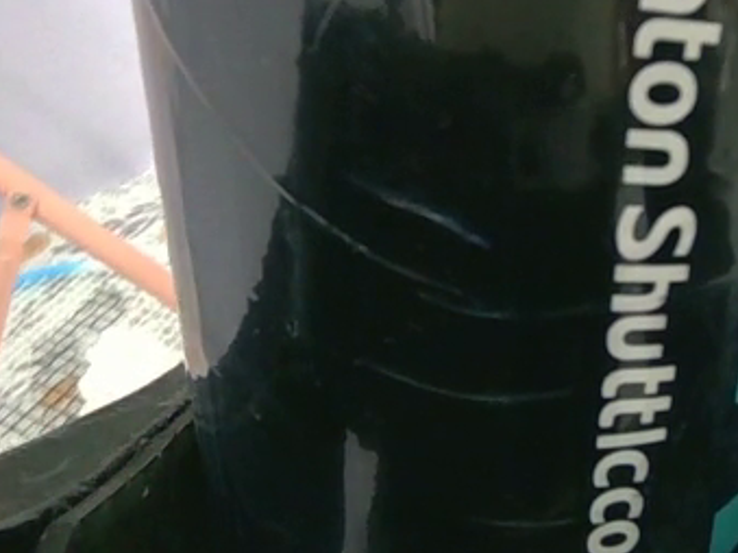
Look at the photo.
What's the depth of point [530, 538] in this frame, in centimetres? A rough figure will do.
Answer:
8 centimetres
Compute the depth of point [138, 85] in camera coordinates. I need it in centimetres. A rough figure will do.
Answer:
69 centimetres
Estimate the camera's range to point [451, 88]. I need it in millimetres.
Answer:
60 millimetres
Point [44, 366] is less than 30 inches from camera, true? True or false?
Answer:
true
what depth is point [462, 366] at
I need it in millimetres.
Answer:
69 millimetres
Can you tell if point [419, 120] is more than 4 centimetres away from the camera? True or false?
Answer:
true
